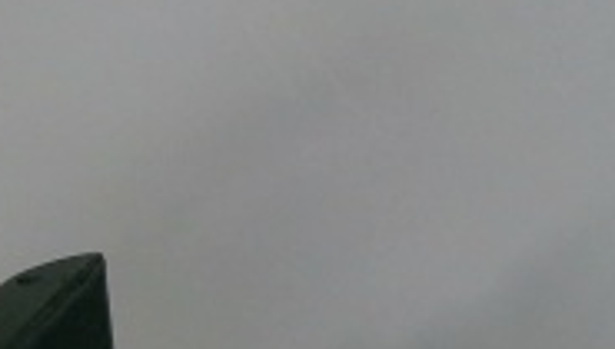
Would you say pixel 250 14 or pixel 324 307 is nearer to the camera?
pixel 324 307

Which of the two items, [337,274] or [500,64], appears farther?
[500,64]

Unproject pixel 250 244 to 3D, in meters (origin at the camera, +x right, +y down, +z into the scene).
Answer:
(-0.012, 0.015, 0.154)

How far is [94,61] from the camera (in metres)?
0.19

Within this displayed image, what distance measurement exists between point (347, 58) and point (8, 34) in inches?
3.61

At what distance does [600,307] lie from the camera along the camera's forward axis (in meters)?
0.14

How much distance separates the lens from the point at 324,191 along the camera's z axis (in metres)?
0.16

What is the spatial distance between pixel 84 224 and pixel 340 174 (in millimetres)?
58

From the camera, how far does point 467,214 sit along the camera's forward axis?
0.15 m

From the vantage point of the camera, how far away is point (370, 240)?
0.15 meters

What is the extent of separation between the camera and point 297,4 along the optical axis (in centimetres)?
19.2

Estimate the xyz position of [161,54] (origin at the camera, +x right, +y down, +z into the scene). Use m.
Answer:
(-0.037, -0.030, 0.188)

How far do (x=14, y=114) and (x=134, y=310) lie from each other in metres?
0.07

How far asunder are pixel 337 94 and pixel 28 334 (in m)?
0.11

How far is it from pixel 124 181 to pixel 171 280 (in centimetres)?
2.9

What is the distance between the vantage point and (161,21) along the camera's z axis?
7.65 inches

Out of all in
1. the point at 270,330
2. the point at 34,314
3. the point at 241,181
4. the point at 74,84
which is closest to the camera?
the point at 34,314

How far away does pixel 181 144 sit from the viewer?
6.74 inches

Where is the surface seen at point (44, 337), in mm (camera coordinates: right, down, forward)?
(-28, 17, 76)

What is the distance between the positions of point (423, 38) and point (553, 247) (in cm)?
6.4

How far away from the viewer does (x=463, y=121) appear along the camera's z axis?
0.17 m

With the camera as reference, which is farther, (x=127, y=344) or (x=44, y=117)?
(x=44, y=117)

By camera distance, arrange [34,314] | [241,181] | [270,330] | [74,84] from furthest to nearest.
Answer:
[74,84] → [241,181] → [270,330] → [34,314]
